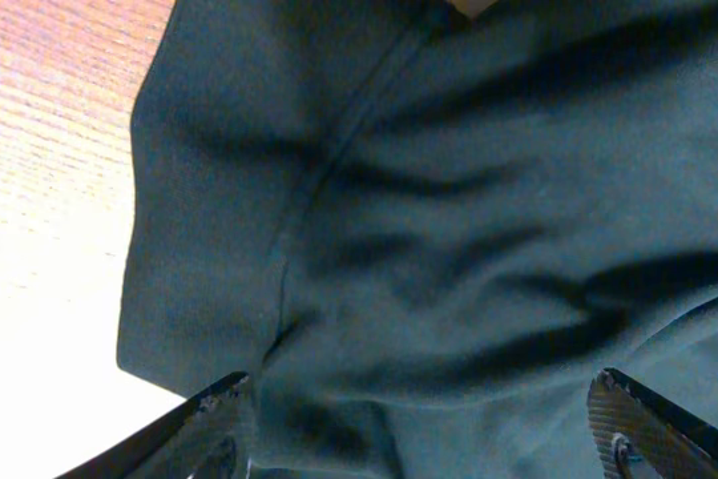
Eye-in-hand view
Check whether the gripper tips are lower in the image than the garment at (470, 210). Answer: Yes.
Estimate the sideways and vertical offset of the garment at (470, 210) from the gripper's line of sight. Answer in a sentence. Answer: In the wrist camera view, aligning the jaws with the garment takes a move of 1.9 cm right and 0.4 cm up.
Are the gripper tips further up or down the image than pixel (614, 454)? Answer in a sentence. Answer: In the image, the gripper tips appear further up.
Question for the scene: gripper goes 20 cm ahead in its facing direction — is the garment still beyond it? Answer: No.
